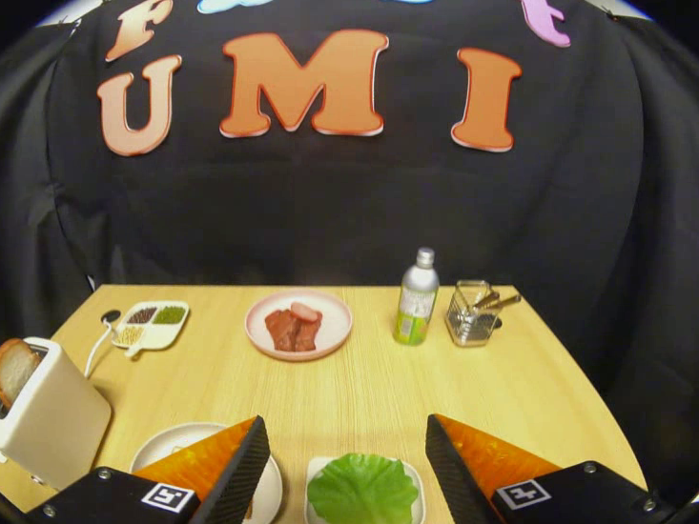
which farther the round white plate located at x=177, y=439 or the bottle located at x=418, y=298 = bottle
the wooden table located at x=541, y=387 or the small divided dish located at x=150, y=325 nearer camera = wooden table
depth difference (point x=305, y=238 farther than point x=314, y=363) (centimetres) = 29.3
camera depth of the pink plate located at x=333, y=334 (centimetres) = 58.1
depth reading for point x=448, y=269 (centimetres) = 81.2
